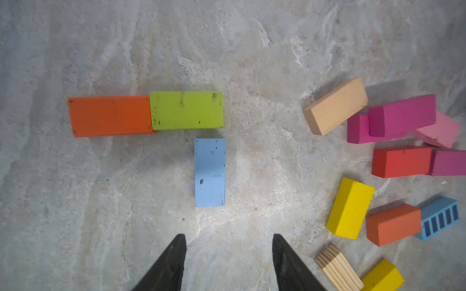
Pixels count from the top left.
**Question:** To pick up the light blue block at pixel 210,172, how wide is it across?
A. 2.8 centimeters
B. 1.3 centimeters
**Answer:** A

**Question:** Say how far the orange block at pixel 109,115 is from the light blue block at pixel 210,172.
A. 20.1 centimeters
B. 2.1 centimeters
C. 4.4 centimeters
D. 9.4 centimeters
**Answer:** D

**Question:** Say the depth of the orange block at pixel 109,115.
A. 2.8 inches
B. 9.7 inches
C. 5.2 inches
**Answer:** C

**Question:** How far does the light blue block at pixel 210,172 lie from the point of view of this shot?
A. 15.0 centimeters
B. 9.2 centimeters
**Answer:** A

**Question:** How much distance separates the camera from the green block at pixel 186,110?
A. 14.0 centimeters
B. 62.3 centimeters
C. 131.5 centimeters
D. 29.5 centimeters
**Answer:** A

